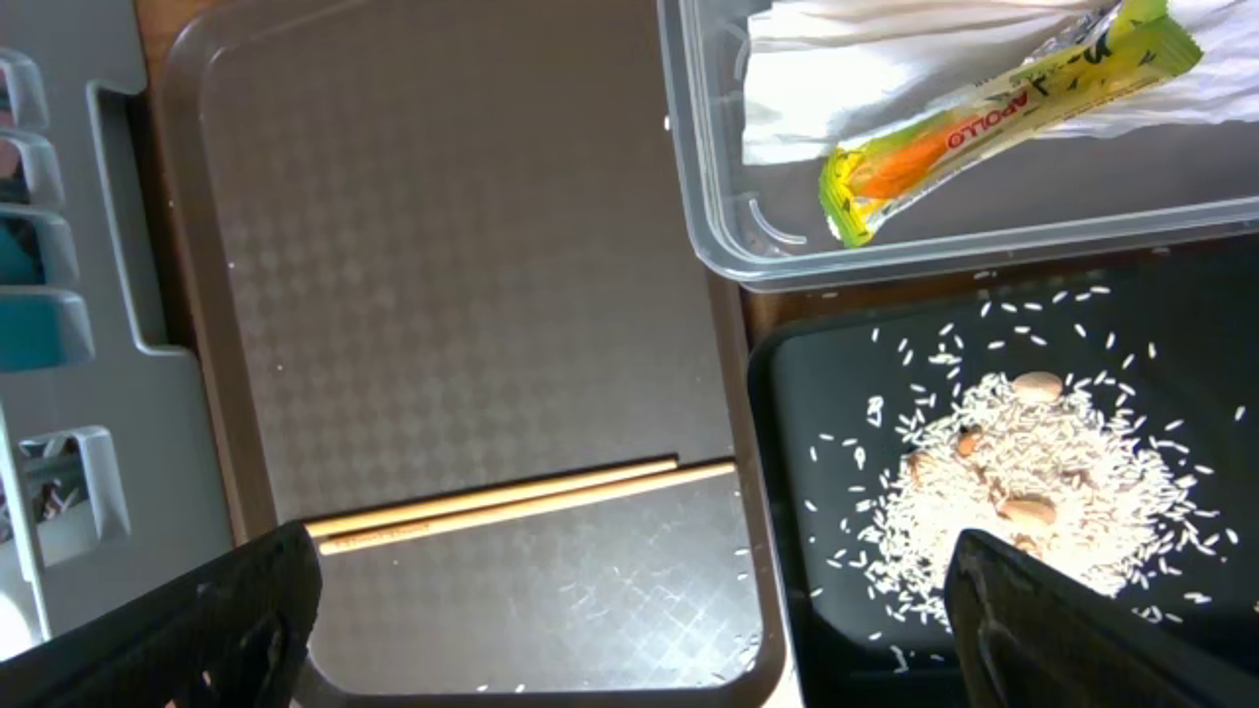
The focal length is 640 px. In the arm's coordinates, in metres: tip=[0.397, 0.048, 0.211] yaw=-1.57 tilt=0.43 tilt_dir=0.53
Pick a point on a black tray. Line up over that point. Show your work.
Black tray: at (1177, 303)
Spot straight below the gripper: (728, 401)
Error right in the picture ≈ 0.180 m
Error up in the picture ≈ 0.047 m
Picture right, in the arm's axes = (cos(yaw), sin(yaw)) = (cos(-1.57), sin(-1.57)) = (0.001, -1.000)
Picture up, in the arm's axes = (-sin(yaw), cos(yaw)) = (1.000, 0.001)
Move = error right × picture right + error up × picture up = 0.180 × (0.001, -1.000) + 0.047 × (1.000, 0.001) = (0.047, -0.180) m
New position = tip + move = (0.397, 0.048) + (0.047, -0.180) = (0.444, -0.132) m
Distance to move = √(0.047² + (-0.180)²) = 0.186 m
Lined up to begin with (within 0.02 m)? 0.186 ≥ 0.02, so no
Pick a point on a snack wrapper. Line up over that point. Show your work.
Snack wrapper: at (1134, 52)
Spot straight below the gripper: (728, 401)
Error right in the picture ≈ 0.145 m
Error up in the picture ≈ 0.136 m
Picture right, in the arm's axes = (cos(yaw), sin(yaw)) = (cos(-1.57), sin(-1.57)) = (0.001, -1.000)
Picture up, in the arm's axes = (-sin(yaw), cos(yaw)) = (1.000, 0.001)
Move = error right × picture right + error up × picture up = 0.145 × (0.001, -1.000) + 0.136 × (1.000, 0.001) = (0.136, -0.145) m
New position = tip + move = (0.397, 0.048) + (0.136, -0.145) = (0.533, -0.097) m
Distance to move = √(0.136² + (-0.145)²) = 0.199 m
Lined up to begin with (within 0.02 m)? 0.199 ≥ 0.02, so no
